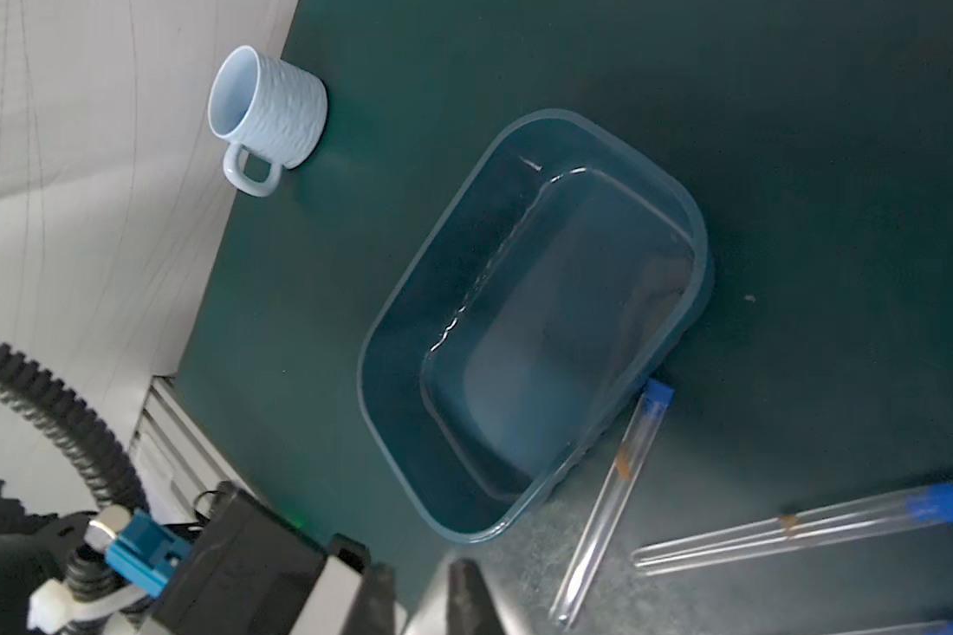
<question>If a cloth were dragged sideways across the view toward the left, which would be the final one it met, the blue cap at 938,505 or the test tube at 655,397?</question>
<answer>the test tube</answer>
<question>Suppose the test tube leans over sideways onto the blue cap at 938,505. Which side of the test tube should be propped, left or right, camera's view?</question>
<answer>right</answer>
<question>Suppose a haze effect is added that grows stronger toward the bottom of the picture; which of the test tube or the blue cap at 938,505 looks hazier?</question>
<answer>the blue cap</answer>
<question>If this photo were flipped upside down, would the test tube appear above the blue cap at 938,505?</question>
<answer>no</answer>
